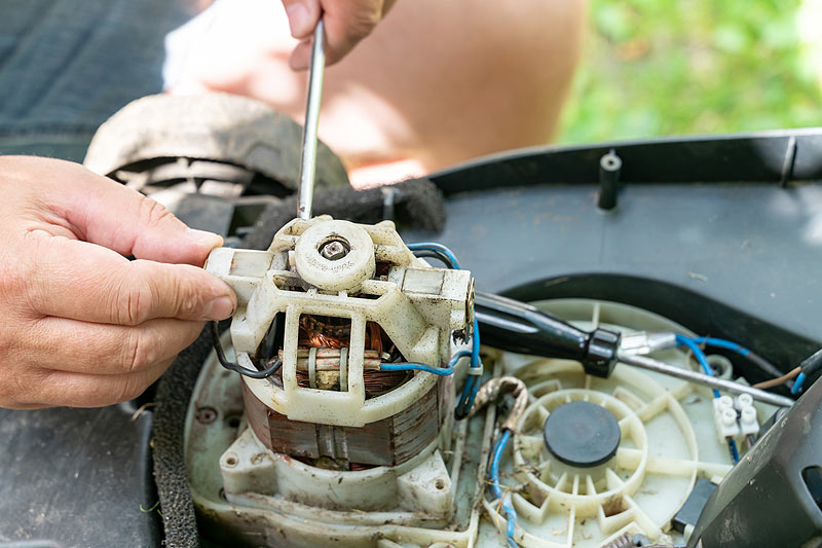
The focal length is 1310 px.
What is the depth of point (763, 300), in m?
0.514
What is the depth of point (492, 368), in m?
0.536
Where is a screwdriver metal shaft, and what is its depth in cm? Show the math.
Location: (311, 125)
Edges: (303, 218), (320, 19)
Apparent span = √((320 − 303)² + (218 − 19)²) = 200 px
True span ≈ 8.0 cm
Distance from the camera = focal length × true span ÷ apparent span = 1310 × 8.0 ÷ 200 = 52.4 cm
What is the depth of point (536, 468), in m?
0.485
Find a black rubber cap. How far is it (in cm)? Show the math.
Location: (582, 434)
Edges: (545, 428), (619, 439)
Apparent span = √((619 − 545)² + (439 − 428)²) = 75 px
True span ≈ 2.7 cm
Distance from the camera = focal length × true span ÷ apparent span = 1310 × 2.7 ÷ 75 = 47.2 cm
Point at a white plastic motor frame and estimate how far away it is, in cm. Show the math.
Location: (347, 296)
Edges: (206, 267), (466, 329)
Apparent span = √((466 − 206)² + (329 − 267)²) = 267 px
True span ≈ 9.0 cm
Distance from the camera = focal length × true span ÷ apparent span = 1310 × 9.0 ÷ 267 = 44.2 cm
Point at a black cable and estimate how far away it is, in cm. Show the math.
Location: (237, 366)
Edges: (212, 342), (270, 375)
Apparent span = √((270 − 212)² + (375 − 342)²) = 67 px
True span ≈ 2.3 cm
Distance from the camera = focal length × true span ÷ apparent span = 1310 × 2.3 ÷ 67 = 45.0 cm
